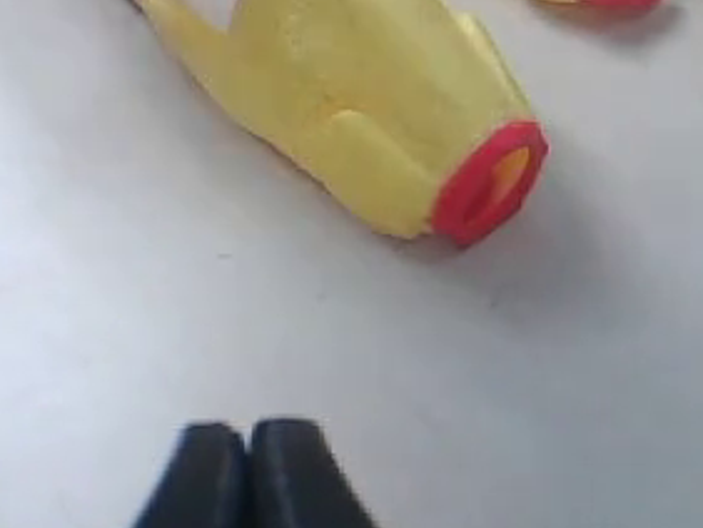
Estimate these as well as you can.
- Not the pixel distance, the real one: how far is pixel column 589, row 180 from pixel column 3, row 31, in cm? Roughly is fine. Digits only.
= 25
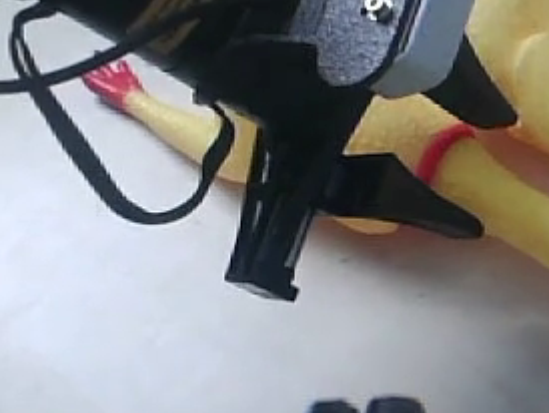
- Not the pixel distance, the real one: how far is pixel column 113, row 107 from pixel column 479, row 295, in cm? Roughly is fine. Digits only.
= 23
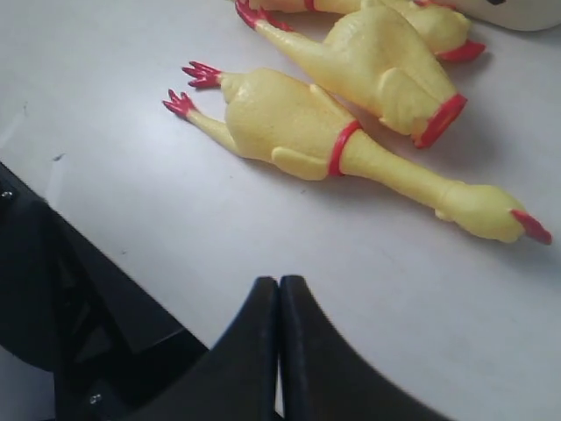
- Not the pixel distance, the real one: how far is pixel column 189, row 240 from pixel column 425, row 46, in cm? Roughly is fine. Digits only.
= 27
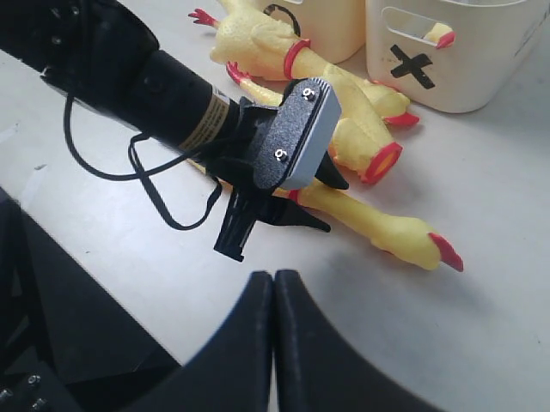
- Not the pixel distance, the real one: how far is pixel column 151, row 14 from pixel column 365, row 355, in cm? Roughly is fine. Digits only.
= 62
